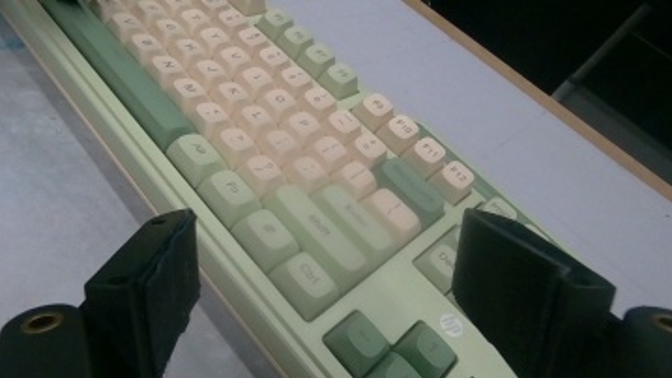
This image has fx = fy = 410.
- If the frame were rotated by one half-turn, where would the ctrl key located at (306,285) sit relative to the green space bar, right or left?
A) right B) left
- B)
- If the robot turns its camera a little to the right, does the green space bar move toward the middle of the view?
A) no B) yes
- A)
